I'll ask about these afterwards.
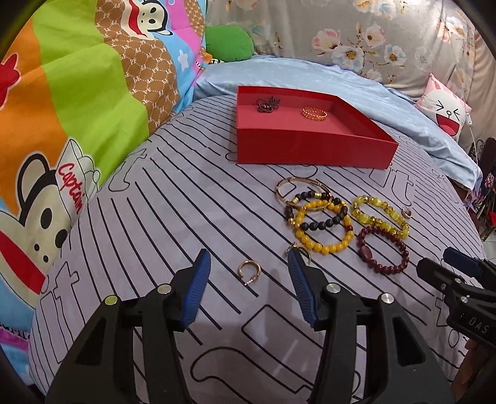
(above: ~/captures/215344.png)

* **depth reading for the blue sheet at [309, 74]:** 64.7 cm
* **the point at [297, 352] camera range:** 9.9 cm
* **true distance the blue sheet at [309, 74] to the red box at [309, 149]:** 66.7 cm
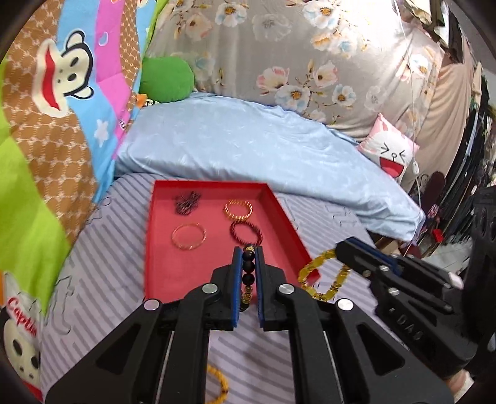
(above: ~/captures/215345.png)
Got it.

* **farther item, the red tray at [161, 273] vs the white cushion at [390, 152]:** the white cushion
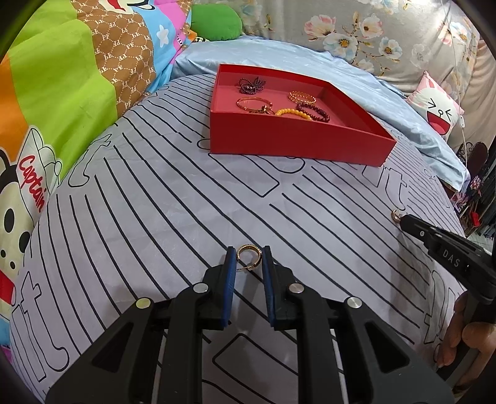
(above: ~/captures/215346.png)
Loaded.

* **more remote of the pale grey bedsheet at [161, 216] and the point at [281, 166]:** the point at [281, 166]
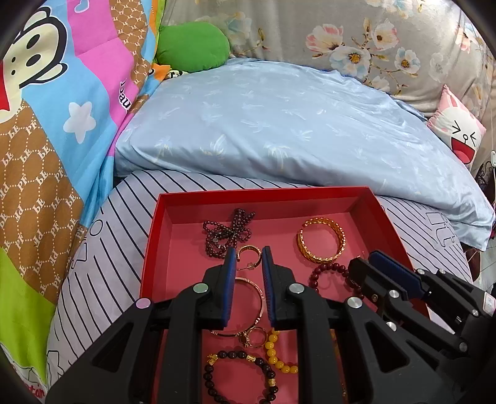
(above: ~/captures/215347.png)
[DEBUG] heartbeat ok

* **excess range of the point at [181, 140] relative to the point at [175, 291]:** 10.2 cm
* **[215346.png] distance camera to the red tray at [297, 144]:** 19.1 cm
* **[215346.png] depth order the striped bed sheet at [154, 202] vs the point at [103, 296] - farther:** the striped bed sheet at [154, 202]
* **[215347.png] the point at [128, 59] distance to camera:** 25.0 cm
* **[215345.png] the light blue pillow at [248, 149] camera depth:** 56.7 cm
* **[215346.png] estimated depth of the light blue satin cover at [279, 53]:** 58.7 cm
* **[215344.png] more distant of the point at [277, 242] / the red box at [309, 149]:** the red box at [309, 149]
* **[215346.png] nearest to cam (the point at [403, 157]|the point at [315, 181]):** the point at [315, 181]
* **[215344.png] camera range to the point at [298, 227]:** 16.8 cm
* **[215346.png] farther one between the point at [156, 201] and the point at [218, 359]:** the point at [156, 201]
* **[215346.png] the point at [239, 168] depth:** 18.6 cm
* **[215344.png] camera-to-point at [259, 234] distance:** 16.9 cm
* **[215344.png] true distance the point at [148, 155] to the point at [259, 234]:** 20.1 cm
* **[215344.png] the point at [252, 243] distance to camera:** 16.2 cm
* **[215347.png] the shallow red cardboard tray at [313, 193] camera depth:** 19.6 cm
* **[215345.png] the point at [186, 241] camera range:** 30.8 cm
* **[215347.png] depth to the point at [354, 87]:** 65.9 cm
